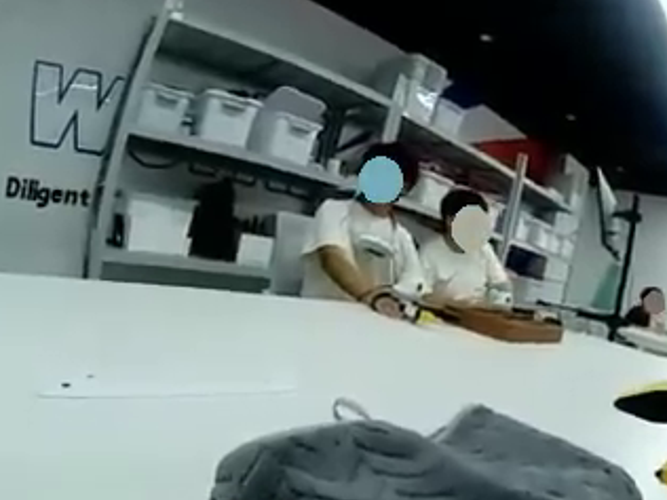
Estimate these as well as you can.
Question: Looking at this photo, is pixel (269, 446) farther from the camera than pixel (665, 285)? (yes/no)
Answer: no

Question: From the camera's point of view, is pixel (511, 256) or pixel (307, 140) farther away?
Answer: pixel (511, 256)

Question: Taking depth into account, what's the distance between pixel (511, 256) and pixel (307, 140), in cm? Roughly is fine.
Answer: 290 centimeters

